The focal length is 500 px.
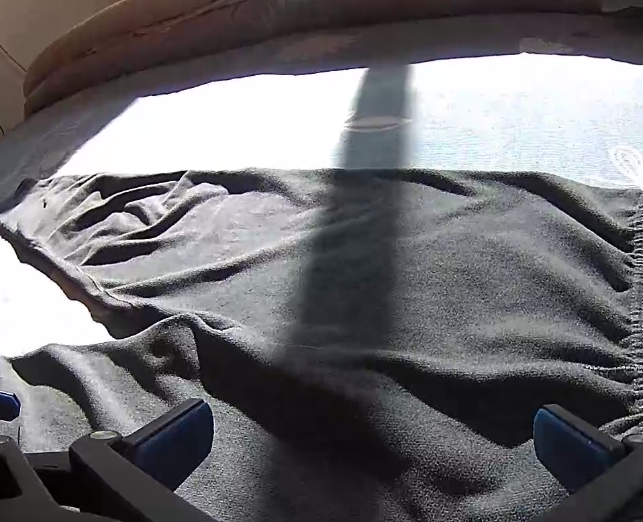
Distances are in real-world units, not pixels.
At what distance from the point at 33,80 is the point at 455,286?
1.642 meters

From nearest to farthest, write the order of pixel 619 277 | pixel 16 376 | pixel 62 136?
1. pixel 619 277
2. pixel 16 376
3. pixel 62 136

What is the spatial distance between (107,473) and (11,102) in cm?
223.2

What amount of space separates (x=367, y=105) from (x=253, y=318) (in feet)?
1.009

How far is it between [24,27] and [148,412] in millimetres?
2244

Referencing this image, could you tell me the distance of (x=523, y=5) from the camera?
2.319 ft

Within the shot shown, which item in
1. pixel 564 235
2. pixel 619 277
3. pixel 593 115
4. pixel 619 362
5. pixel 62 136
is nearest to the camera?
pixel 619 362

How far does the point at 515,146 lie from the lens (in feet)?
1.221

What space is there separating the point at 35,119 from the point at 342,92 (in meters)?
1.080

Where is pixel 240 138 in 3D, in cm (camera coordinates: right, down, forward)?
(-9.0, -13.4, 53.6)

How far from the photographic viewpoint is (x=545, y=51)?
1.745 feet

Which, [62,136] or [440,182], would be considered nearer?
[440,182]

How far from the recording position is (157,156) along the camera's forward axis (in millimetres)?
577

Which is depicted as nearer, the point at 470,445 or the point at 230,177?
the point at 470,445

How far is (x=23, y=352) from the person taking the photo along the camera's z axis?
34.7cm

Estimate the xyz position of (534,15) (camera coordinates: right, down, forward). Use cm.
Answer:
(33.0, -40.2, 68.6)

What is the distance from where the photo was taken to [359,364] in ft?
0.763

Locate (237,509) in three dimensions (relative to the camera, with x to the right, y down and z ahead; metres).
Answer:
(-0.039, 0.107, 0.198)

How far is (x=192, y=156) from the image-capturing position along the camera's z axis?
0.538 metres

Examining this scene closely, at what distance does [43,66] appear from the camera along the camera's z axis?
4.367ft

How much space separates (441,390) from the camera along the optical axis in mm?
209

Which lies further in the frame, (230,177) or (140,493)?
(230,177)

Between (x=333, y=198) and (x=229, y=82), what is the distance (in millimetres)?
455
